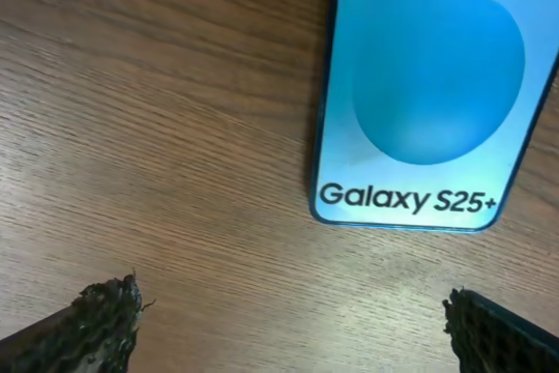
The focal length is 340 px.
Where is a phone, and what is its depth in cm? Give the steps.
Pixel: (434, 104)
Endpoints: (320, 105), (538, 116)
Apparent size = √((538 − 320)² + (116 − 105)²) = 218 px
Real size ≈ 7.6 cm
Distance from the camera = focal length × real size / apparent size = 340 × 7.6 / 218 = 11.9 cm
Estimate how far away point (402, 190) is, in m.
0.126
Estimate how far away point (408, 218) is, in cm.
13.1
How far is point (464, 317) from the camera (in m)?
0.093
